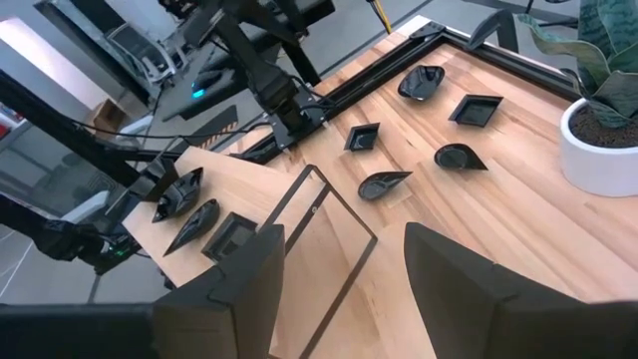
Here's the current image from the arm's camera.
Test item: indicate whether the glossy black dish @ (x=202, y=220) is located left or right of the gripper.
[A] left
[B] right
[A] left

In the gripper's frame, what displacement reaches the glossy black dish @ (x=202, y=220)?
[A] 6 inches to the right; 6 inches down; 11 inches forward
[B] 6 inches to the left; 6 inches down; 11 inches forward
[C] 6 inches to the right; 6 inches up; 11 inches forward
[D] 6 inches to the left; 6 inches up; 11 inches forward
[B] 6 inches to the left; 6 inches down; 11 inches forward

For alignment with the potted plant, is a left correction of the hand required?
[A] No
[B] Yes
[A] No

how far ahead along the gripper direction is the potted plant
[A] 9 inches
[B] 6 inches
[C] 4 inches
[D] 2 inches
[A] 9 inches

